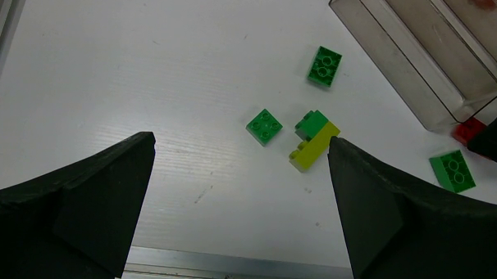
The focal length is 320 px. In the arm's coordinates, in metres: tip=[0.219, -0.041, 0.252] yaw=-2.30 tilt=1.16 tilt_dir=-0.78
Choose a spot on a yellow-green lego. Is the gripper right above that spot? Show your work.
Yellow-green lego: pixel (303, 158)
Where the gripper would land: (224, 175)
Error right in the image ≈ 0.088 m
Error up in the image ≈ 0.018 m
Image right, in the arm's axes = (cos(yaw), sin(yaw)) = (cos(-2.30), sin(-2.30)) = (-0.666, -0.746)
Image up, in the arm's axes = (-sin(yaw), cos(yaw)) = (0.746, -0.666)
Move = error right × image right + error up × image up = 0.088 × (-0.666, -0.746) + 0.018 × (0.746, -0.666) = (-0.045, -0.078) m
Target = tip + move = (0.219, -0.041) + (-0.045, -0.078) = (0.174, -0.119) m
Length of the move = √((-0.045)² + (-0.078)²) = 0.090 m
Lined up (within 0.02 m)? 0.090 ≥ 0.02, so no
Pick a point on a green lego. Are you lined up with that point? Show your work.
Green lego: pixel (450, 168)
Where the gripper would land: (224, 175)
Error right in the image ≈ 0.275 m
Error up in the image ≈ 0.010 m
Image right, in the arm's axes = (cos(yaw), sin(yaw)) = (cos(-2.30), sin(-2.30)) = (-0.666, -0.746)
Image up, in the arm's axes = (-sin(yaw), cos(yaw)) = (0.746, -0.666)
Move = error right × image right + error up × image up = 0.275 × (-0.666, -0.746) + 0.010 × (0.746, -0.666) = (-0.176, -0.212) m
Target = tip + move = (0.219, -0.041) + (-0.176, -0.212) = (0.043, -0.253) m
Length of the move = √((-0.176)² + (-0.212)²) = 0.276 m
Lined up (within 0.02 m)? 0.276 ≥ 0.02, so no
